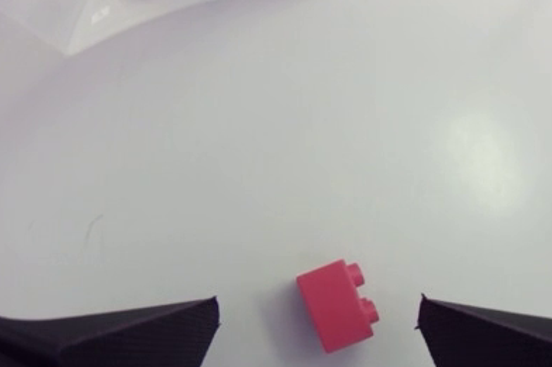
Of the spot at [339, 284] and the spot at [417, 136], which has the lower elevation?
the spot at [417, 136]

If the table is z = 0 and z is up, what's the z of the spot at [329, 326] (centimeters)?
3.3 centimetres

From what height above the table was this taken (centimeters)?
14.9 centimetres

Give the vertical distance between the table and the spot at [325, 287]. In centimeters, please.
3.3 centimetres

